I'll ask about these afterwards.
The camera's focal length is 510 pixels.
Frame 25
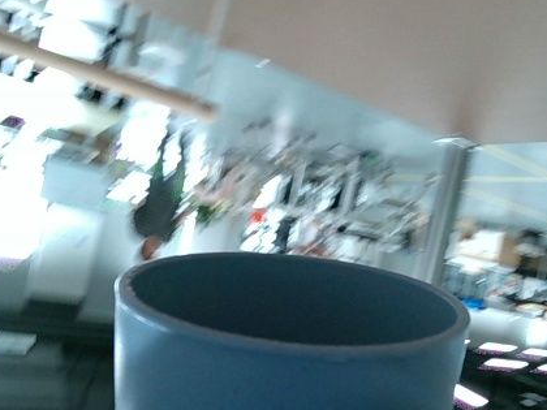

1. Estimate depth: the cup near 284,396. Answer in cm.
7.7 cm
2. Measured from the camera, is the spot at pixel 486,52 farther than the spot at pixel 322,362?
yes
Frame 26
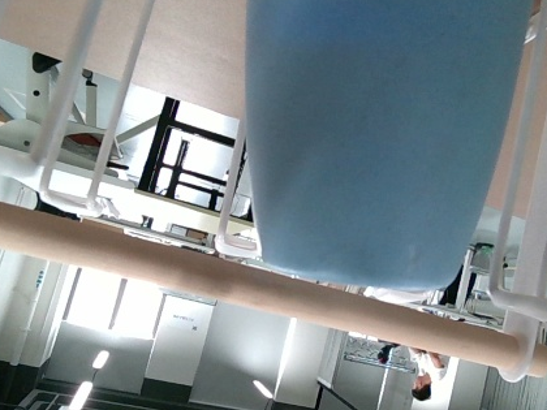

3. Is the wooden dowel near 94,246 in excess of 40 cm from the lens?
no
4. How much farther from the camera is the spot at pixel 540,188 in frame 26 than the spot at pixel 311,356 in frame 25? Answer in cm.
13.2 cm
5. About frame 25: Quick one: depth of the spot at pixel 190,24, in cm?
67.0 cm
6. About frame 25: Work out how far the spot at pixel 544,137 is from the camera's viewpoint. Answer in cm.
75.7 cm
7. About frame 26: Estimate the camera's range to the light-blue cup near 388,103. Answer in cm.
13.1 cm
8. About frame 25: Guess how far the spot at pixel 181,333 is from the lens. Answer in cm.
8.1 cm
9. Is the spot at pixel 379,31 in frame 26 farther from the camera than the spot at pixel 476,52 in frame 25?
no
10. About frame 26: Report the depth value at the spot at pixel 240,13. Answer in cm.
32.2 cm
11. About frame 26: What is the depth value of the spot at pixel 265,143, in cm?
14.7 cm
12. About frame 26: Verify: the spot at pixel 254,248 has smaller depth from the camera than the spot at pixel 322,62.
no
